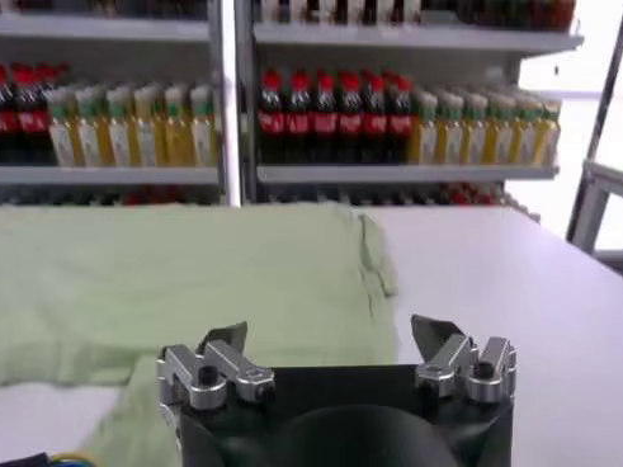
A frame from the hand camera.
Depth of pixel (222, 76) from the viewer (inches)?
38 in
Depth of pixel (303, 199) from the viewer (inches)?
54 in
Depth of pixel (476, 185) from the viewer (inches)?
55 in
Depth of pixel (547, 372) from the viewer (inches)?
13 in
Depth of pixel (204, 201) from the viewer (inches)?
53 in
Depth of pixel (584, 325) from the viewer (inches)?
15 in
